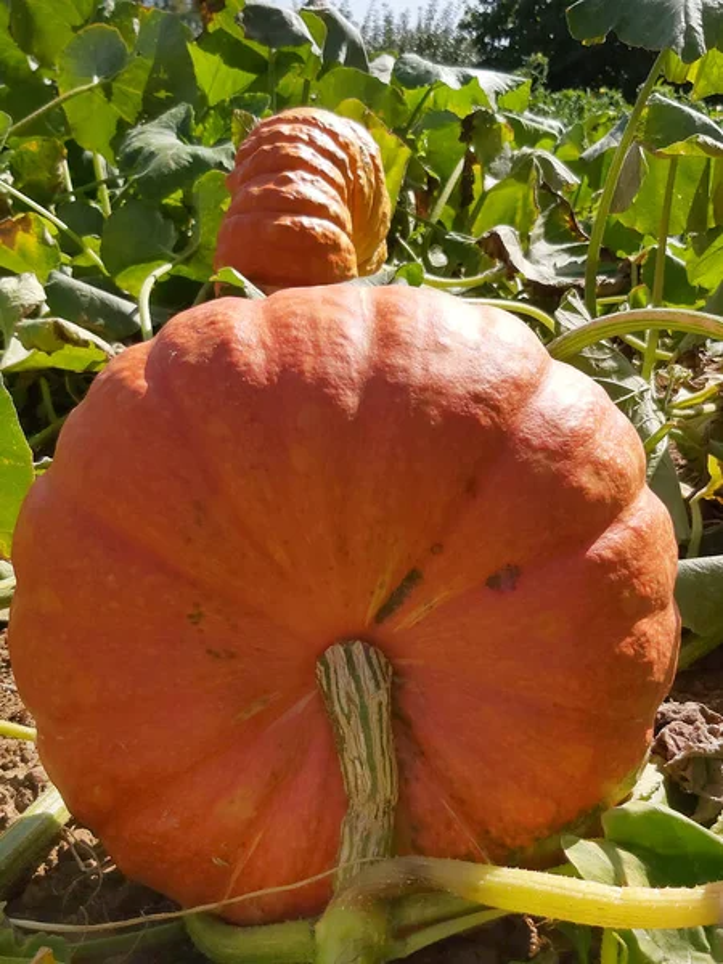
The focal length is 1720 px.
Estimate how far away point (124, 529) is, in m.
1.240
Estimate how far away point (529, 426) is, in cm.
124.0
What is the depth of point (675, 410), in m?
1.745
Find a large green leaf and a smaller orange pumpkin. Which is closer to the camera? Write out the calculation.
Large green leaf: pixel (87, 69), depth ≈ 214.4 cm
Smaller orange pumpkin: pixel (306, 203), depth ≈ 179.0 cm
Comparison: 179.0 < 214.4
Answer: smaller orange pumpkin
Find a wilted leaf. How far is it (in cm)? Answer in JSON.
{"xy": [169, 155], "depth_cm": 195.4}
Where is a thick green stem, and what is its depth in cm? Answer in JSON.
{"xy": [611, 187], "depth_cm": 175.3}
